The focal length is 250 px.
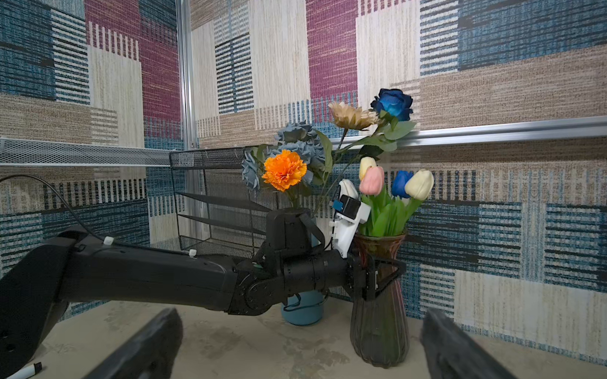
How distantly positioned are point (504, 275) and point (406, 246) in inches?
7.41

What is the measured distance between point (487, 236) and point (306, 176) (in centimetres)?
39.6

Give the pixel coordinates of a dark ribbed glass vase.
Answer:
(379, 334)

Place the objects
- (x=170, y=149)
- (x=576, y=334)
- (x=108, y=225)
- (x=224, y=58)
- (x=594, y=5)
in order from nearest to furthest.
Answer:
(x=594, y=5) → (x=576, y=334) → (x=108, y=225) → (x=224, y=58) → (x=170, y=149)

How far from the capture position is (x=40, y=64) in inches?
23.14

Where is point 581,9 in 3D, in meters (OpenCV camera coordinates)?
(0.469, -0.285, 0.421)

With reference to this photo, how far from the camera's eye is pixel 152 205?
83.2 cm

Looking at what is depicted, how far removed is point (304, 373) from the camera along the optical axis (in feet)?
1.401

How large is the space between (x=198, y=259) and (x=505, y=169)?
580 mm

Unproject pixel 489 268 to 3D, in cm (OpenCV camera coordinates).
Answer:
(38.7, 15.4, 53.0)

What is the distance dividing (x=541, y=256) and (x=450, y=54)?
1.355ft

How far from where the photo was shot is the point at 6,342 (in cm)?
22.2

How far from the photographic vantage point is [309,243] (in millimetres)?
383

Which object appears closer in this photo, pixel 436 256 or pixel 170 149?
pixel 436 256

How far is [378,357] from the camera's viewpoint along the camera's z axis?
0.427 meters

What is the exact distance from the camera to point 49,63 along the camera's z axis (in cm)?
60.0

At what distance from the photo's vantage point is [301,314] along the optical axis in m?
0.542

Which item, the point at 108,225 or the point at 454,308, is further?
the point at 108,225
